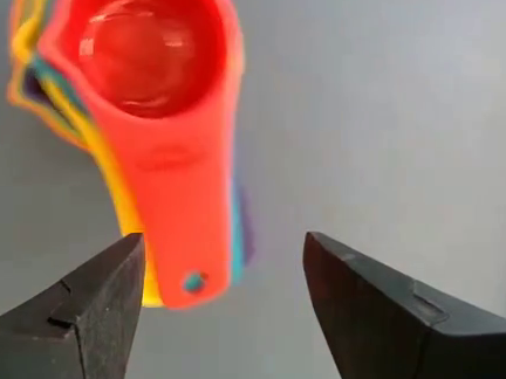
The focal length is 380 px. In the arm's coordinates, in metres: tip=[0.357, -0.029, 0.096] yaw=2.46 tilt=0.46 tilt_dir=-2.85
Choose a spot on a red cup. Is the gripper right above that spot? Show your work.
Red cup: pixel (148, 80)
Where the gripper would land: (207, 245)
Gap right in the image ≈ -0.021 m
Gap up in the image ≈ 0.060 m
Image right, in the arm's axes = (cos(yaw), sin(yaw)) = (cos(2.46), sin(2.46)) = (-0.777, 0.630)
Image up, in the arm's axes = (-sin(yaw), cos(yaw)) = (-0.630, -0.777)
Move = gap right × image right + gap up × image up = -0.021 × (-0.777, 0.630) + 0.060 × (-0.630, -0.777) = (-0.021, -0.060) m
Goal = tip + move = (0.357, -0.029) + (-0.021, -0.060) = (0.336, -0.089) m
Distance to move = √((-0.021)² + (-0.060)²) = 0.064 m
Lined up (within 0.02 m)? 0.064 ≥ 0.02, so no
